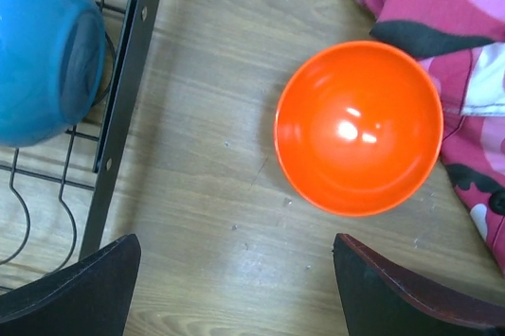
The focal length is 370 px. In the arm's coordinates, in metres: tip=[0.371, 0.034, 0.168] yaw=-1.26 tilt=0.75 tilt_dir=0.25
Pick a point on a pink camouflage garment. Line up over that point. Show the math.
Pink camouflage garment: at (473, 22)
Spot straight below the gripper: (231, 194)
Offset right in the image ≈ 0.156 m
Offset up in the image ≈ 0.117 m
Image right, in the arm's axes = (cos(yaw), sin(yaw)) = (cos(-1.26), sin(-1.26)) = (0.306, -0.952)
Image up, in the arm's axes = (-sin(yaw), cos(yaw)) = (0.952, 0.306)
Move = offset right × image right + offset up × image up = 0.156 × (0.306, -0.952) + 0.117 × (0.952, 0.306) = (0.159, -0.113) m
Target = tip + move = (0.371, 0.034) + (0.159, -0.113) = (0.530, -0.079) m
Length of the move = √(0.159² + (-0.113)²) = 0.195 m
Lined up before moving (within 0.02 m)? 0.195 ≥ 0.02, so no
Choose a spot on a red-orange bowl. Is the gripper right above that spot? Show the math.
Red-orange bowl: at (359, 116)
Spot straight below the gripper: (231, 194)
Offset right in the image ≈ 0.091 m
Offset up in the image ≈ 0.058 m
Image right, in the arm's axes = (cos(yaw), sin(yaw)) = (cos(-1.26), sin(-1.26)) = (0.306, -0.952)
Image up, in the arm's axes = (-sin(yaw), cos(yaw)) = (0.952, 0.306)
Move = offset right × image right + offset up × image up = 0.091 × (0.306, -0.952) + 0.058 × (0.952, 0.306) = (0.083, -0.069) m
Target = tip + move = (0.371, 0.034) + (0.083, -0.069) = (0.454, -0.035) m
Length of the move = √(0.083² + (-0.069)²) = 0.108 m
Lined up (within 0.02 m)? 0.108 ≥ 0.02, so no
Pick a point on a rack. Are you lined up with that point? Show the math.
Rack: at (100, 135)
Spot straight below the gripper: (231, 194)
Offset right in the image ≈ -0.081 m
Offset up in the image ≈ 0.046 m
Image right, in the arm's axes = (cos(yaw), sin(yaw)) = (cos(-1.26), sin(-1.26)) = (0.306, -0.952)
Image up, in the arm's axes = (-sin(yaw), cos(yaw)) = (0.952, 0.306)
Move = offset right × image right + offset up × image up = -0.081 × (0.306, -0.952) + 0.046 × (0.952, 0.306) = (0.019, 0.091) m
Target = tip + move = (0.371, 0.034) + (0.019, 0.091) = (0.390, 0.125) m
Length of the move = √(0.019² + 0.091²) = 0.093 m
Lined up (within 0.02 m)? 0.093 ≥ 0.02, so no
